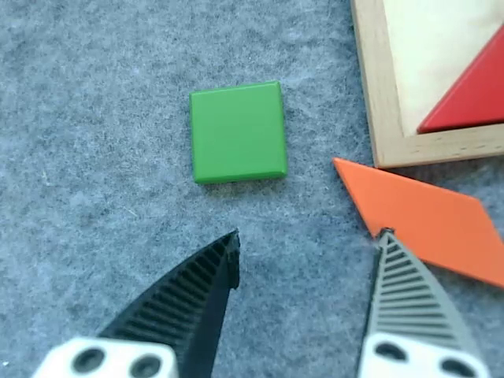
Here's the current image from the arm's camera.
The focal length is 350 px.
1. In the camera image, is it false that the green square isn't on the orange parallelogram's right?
no
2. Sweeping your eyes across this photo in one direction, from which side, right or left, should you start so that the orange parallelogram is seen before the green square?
right
